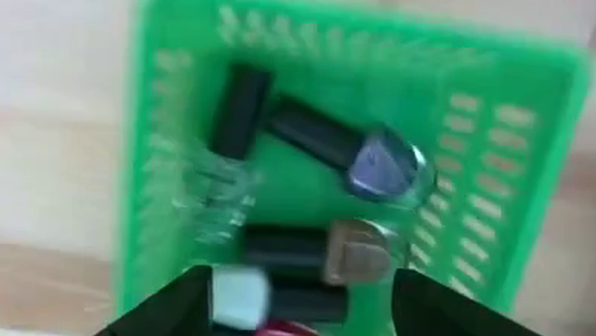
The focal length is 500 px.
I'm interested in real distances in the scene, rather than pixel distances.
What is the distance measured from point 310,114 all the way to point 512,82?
0.199 feet

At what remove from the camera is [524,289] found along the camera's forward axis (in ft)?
0.700

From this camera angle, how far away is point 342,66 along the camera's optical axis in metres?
0.172

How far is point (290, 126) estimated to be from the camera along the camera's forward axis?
16.5 centimetres

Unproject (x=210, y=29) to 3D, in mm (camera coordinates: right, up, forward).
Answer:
(-25, 39, 144)

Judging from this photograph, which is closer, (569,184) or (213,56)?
(213,56)

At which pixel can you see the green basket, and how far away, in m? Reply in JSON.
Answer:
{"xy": [533, 125], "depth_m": 0.141}

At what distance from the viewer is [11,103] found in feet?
0.542

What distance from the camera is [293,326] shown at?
0.591 ft

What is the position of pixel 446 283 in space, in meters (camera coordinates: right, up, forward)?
(0.050, -0.039, 0.171)

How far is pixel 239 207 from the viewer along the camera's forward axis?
0.578 feet

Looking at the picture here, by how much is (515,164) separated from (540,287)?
0.094 metres

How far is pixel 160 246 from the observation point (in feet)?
0.524

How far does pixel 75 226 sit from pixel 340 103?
10.8 cm

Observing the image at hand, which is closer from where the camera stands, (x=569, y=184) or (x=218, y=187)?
(x=218, y=187)

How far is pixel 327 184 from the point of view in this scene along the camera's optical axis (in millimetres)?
183
